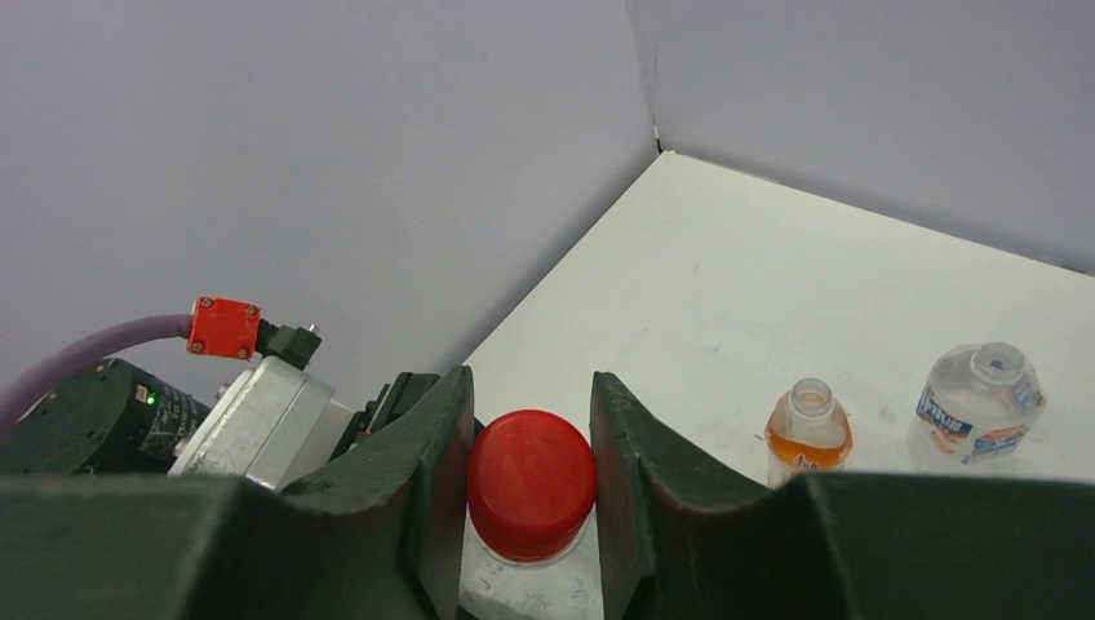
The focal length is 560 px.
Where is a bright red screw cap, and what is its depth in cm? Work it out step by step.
Pixel: (530, 464)
Edge pixels: (532, 410), (532, 559)
Apparent size = 559 - 410 = 149 px
True size ≈ 3.1 cm
Depth = focal length * true size / apparent size = 560 * 3.1 / 149 = 11.7 cm
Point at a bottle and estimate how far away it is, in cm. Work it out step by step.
Pixel: (807, 432)
Edge pixels: (767, 439), (846, 417)
Apparent size = sqrt((846 - 767)^2 + (439 - 417)^2) = 82 px
True size ≈ 5.9 cm
Depth = focal length * true size / apparent size = 560 * 5.9 / 82 = 40.3 cm
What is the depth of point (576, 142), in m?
0.807
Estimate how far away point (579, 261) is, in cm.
85.7
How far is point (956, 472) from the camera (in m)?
0.478
